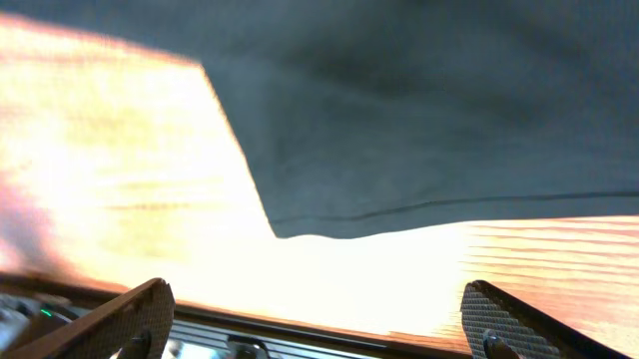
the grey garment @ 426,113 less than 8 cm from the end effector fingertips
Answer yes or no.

No

